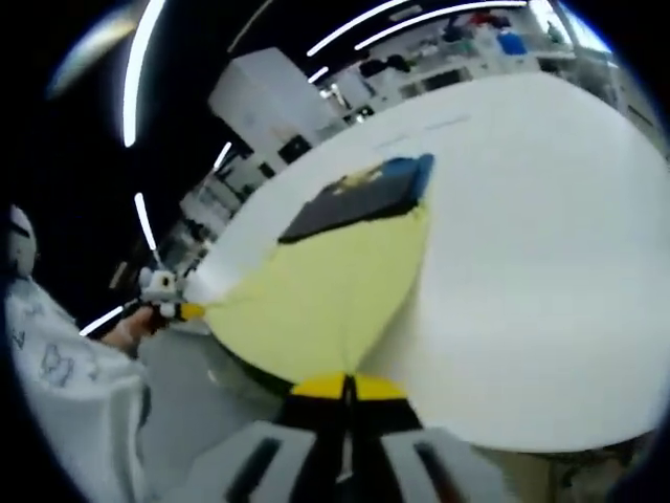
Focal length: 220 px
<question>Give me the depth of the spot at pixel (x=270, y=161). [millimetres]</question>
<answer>About 2977 millimetres.</answer>
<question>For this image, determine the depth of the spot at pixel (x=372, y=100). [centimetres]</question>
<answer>About 187.2 centimetres.</answer>
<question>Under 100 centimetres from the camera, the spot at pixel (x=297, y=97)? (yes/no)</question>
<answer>No.</answer>
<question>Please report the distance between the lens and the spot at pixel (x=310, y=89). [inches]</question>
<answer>About 98.3 inches.</answer>
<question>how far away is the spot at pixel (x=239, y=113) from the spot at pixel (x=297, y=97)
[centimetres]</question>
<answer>About 89.9 centimetres.</answer>
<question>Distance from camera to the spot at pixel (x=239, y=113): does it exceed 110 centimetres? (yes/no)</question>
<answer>Yes.</answer>
